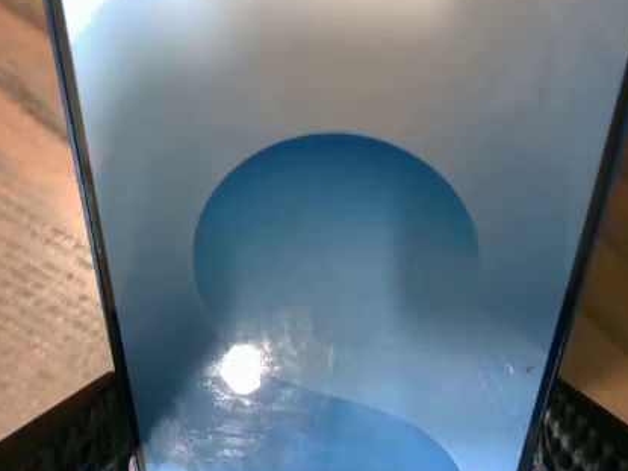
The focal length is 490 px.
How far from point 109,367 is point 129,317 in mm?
22

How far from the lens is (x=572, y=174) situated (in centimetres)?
6.7

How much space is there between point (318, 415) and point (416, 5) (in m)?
0.07

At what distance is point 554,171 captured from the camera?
0.221 ft

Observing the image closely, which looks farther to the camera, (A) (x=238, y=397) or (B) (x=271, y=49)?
(A) (x=238, y=397)

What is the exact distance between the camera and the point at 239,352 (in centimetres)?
8.3

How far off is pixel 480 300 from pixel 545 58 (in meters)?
0.04

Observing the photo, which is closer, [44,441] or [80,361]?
[44,441]

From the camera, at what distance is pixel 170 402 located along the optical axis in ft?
0.29

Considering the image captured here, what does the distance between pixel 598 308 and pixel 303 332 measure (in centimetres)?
5.3

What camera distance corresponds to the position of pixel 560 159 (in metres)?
0.07

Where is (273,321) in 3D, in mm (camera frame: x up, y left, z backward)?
(-14, 7, -81)

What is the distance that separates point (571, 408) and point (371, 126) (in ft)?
0.18

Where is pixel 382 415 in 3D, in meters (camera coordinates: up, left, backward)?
(-0.032, -0.012, -0.087)

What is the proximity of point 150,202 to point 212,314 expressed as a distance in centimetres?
2.1

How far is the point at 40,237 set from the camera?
8.6 centimetres

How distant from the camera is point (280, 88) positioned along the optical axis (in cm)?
6.6

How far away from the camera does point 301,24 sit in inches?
2.45

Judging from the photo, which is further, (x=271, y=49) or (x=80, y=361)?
(x=80, y=361)

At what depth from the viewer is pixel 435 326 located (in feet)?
0.26

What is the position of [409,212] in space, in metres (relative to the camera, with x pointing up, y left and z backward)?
(0.003, -0.014, -0.071)
